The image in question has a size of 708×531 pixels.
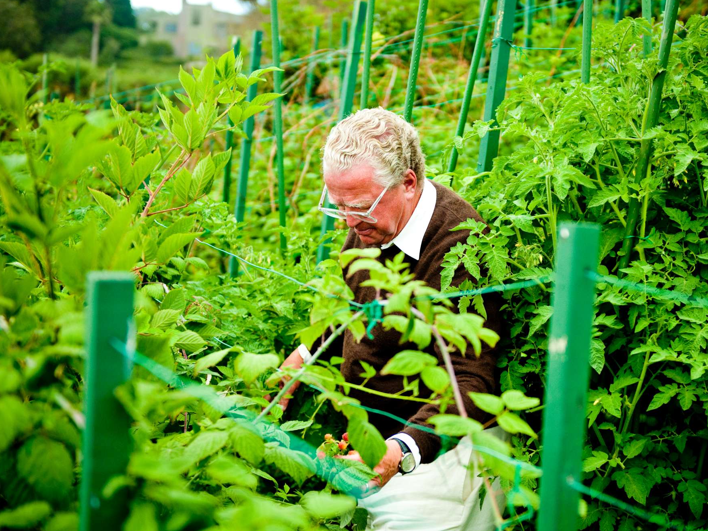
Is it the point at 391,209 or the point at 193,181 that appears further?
the point at 391,209

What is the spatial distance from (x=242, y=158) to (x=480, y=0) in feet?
15.1

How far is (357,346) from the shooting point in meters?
2.18

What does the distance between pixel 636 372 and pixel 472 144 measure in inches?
143

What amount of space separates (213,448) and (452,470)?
42.0 inches

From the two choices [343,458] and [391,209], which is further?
[391,209]

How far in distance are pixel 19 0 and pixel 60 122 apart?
1291 inches

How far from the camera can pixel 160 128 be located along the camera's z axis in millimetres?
4007

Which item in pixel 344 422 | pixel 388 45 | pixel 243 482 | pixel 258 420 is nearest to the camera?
pixel 243 482

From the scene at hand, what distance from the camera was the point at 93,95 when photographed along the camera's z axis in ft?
24.7

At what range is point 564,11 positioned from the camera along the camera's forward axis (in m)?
7.76

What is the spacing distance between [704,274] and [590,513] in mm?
746

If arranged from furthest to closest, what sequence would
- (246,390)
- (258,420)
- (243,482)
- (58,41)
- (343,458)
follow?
1. (58,41)
2. (246,390)
3. (343,458)
4. (258,420)
5. (243,482)

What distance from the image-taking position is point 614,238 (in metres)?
1.73

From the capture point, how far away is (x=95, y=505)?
0.97 metres

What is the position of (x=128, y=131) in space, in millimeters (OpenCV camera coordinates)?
(-602, -361, 1692)

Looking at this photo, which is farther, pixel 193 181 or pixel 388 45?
pixel 388 45

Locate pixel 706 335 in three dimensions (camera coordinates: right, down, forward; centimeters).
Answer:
(90, 18, 149)

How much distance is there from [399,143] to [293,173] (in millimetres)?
3259

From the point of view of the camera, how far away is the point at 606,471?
164cm

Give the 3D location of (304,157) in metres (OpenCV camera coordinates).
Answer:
(-0.45, -0.99, 5.61)

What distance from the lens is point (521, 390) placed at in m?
1.81

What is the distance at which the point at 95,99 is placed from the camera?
5.95 metres
